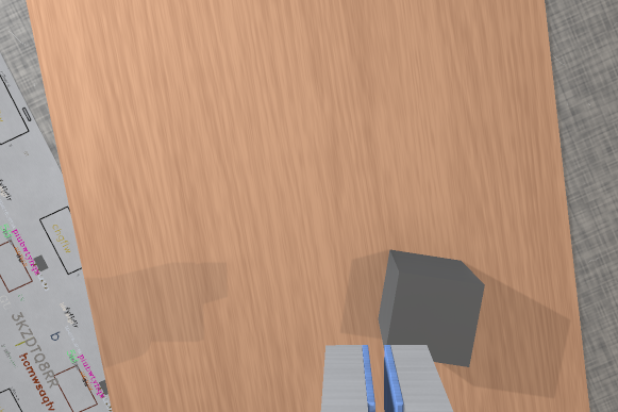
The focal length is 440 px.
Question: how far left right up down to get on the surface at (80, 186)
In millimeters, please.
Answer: Left: 185mm, then up: 35mm

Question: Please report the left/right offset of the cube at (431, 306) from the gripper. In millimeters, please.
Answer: Right: 41mm

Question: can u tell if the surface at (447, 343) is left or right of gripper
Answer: Right

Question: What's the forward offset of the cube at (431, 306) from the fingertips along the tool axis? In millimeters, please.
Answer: 117mm

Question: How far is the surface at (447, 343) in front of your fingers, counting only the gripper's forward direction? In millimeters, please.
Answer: 116mm

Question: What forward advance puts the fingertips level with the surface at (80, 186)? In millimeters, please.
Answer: 167mm

